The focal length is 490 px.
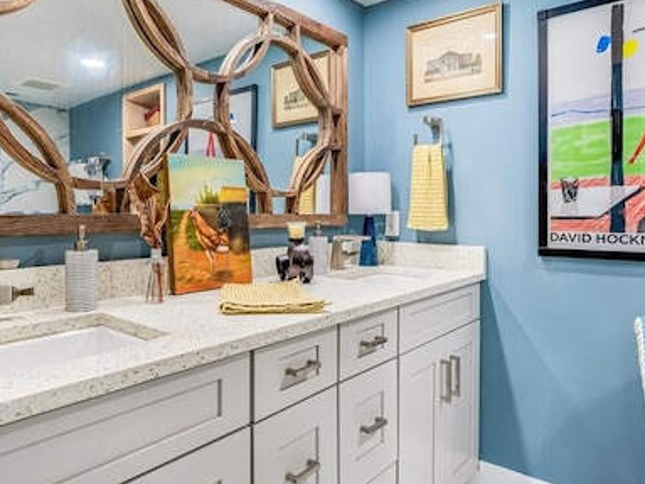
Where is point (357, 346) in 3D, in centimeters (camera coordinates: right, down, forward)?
(10, 30, 149)

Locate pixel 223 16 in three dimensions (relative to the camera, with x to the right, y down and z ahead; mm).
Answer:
(-386, -873, 1785)

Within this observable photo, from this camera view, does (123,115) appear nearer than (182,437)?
No

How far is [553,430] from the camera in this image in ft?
7.11

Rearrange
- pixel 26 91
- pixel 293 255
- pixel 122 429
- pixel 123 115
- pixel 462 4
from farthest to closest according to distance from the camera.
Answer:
pixel 462 4 → pixel 293 255 → pixel 123 115 → pixel 26 91 → pixel 122 429

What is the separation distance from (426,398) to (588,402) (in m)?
0.70

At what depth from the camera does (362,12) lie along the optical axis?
101 inches

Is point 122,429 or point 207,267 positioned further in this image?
point 207,267

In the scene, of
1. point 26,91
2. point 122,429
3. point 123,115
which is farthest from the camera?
point 123,115

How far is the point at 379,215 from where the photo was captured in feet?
8.40

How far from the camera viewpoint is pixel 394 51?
2.48 m

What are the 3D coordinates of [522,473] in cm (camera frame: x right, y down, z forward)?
(84, 97, 224)

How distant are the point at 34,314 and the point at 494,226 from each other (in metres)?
1.84

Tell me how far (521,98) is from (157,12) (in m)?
1.54

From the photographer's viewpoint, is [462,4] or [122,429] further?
[462,4]

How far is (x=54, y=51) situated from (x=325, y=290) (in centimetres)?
115

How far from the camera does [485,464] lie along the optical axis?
7.63 feet

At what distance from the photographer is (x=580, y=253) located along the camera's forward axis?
6.72 feet

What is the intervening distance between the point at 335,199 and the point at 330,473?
1.30 meters

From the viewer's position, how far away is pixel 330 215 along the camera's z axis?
2.36 meters

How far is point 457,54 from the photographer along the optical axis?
2.28 m

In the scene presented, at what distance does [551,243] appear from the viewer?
2.10 metres

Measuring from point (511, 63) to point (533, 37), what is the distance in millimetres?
128
